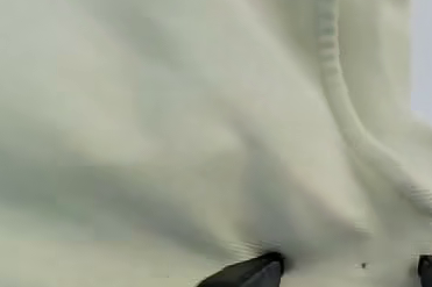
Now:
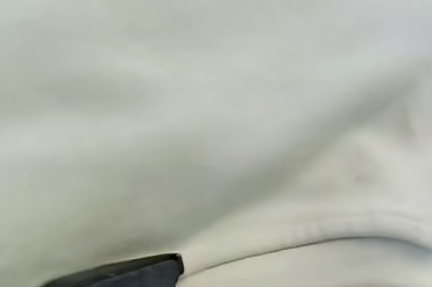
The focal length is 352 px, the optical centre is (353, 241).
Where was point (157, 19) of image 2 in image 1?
out of view
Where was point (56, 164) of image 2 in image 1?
out of view
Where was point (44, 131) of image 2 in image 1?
out of view
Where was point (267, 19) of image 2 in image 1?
out of view
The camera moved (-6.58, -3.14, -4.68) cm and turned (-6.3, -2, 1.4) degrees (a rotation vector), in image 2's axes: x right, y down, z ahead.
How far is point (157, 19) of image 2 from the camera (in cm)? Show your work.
Same point in image 1: out of view, so can't triangulate
Depth by eye ~ 9.4 cm
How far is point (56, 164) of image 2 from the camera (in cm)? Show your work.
Same point in image 1: out of view, so can't triangulate
Depth by eye ~ 8.4 cm
